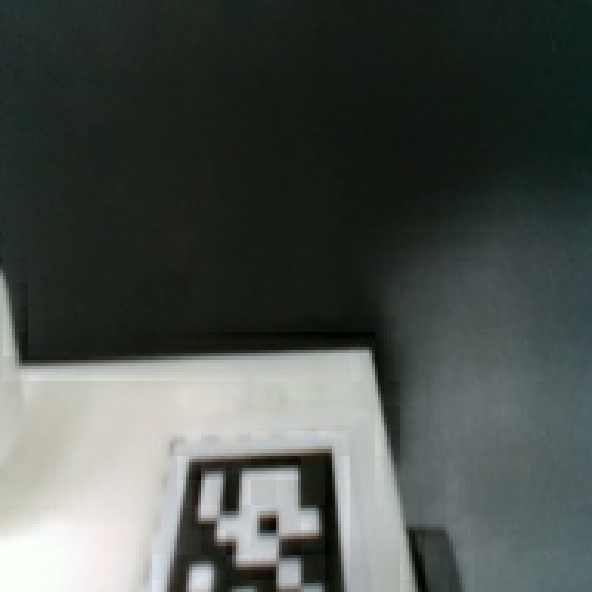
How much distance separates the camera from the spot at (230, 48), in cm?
7.5

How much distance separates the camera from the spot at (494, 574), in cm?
10.1

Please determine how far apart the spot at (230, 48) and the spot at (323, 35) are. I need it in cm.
1.4

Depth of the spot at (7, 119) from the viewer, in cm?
7.6

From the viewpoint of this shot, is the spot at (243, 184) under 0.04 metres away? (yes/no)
No.

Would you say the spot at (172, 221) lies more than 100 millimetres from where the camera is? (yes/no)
No.

